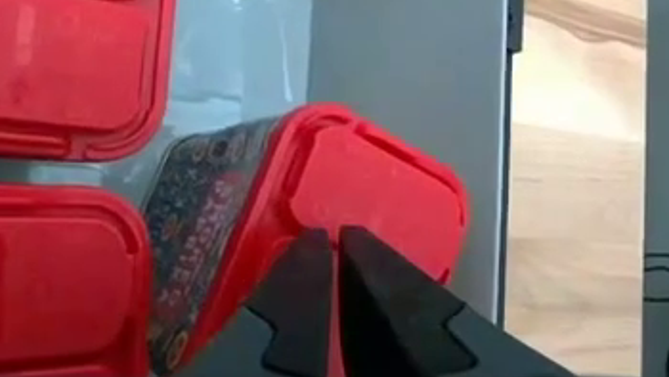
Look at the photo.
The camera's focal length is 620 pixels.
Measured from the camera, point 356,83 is 18 cm away.
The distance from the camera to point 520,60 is 26 cm.
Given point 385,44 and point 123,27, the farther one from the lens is point 385,44.
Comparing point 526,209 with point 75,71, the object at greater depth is point 526,209.
